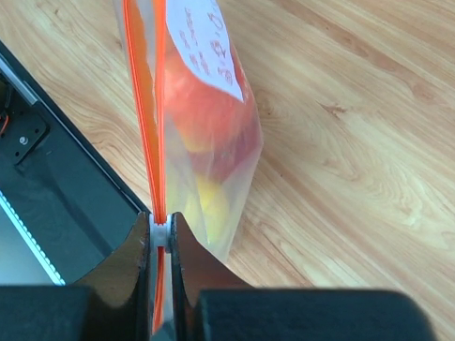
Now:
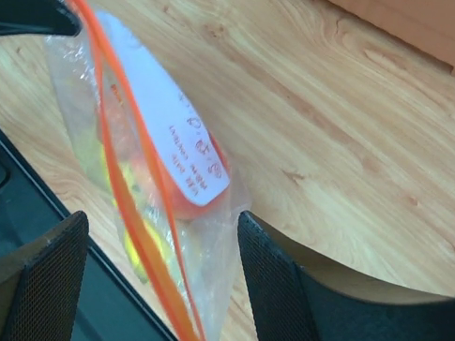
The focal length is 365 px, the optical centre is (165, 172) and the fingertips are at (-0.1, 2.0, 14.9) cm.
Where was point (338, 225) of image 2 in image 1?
[384, 158]
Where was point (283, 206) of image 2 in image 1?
[322, 141]
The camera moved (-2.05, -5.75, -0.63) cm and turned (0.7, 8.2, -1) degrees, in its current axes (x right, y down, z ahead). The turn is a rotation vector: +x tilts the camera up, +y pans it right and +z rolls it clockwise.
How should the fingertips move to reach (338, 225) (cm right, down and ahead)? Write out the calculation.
Match in image 1: (384, 158)
Lens distortion: small
With the camera's turn undone = (384, 158) rotated by (-0.7, -8.2, 1) degrees = (318, 166)
Parallax in y = 166 − 225 = -59 px
Pixels from centre = 166 − 172 = -6 px
Depth = (focal length × move down − pixels from centre × move ahead) ÷ parallax = (365 × (-5.75) − (-6) × (-0.63)) ÷ (-59) = (-2098.75 − 3.78) ÷ (-59) = -2102.53 ÷ (-59) = 35.6 cm
Right of the camera = (x − centre x) × depth ÷ focal length = (338 − 165) × 35.6 ÷ 365 = 16.9 cm
Down from the camera = (y − centre y) × depth ÷ focal length = (225 − 172) × 35.6 ÷ 365 = 5.2 cm
From the fingertips = (right, down, depth) − fingertips = (16.9, 5.2, 35.6) − (-0.1, 2.0, 14.9) = (17.0, 3.2, 20.7) cm
Would closing now pinch that exact spot? no
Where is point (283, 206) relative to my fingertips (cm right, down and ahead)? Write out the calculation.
Match in image 1: (322, 141)
Lens distortion: small
With the camera's turn undone = (322, 141) rotated by (-0.7, -8.2, 1) degrees = (264, 149)
Parallax in y = 149 − 206 = -57 px
Pixels from centre = 149 − 172 = -23 px
Depth = (focal length × move down − pixels from centre × move ahead) ÷ parallax = (365 × (-5.75) − (-23) × (-0.63)) ÷ (-57) = (-2098.75 − 14.49) ÷ (-57) = -2113.24 ÷ (-57) = 37.1 cm
Right of the camera = (x − centre x) × depth ÷ focal length = (283 − 165) × 37.1 ÷ 365 = 12.0 cm
Down from the camera = (y − centre y) × depth ÷ focal length = (206 − 172) × 37.1 ÷ 365 = 3.5 cm
From the fingertips = (right, down, depth) − fingertips = (12.0, 3.5, 37.1) − (-0.1, 2.0, 14.9) = (12.1, 1.5, 22.2) cm
Would closing now pinch that exact spot? no
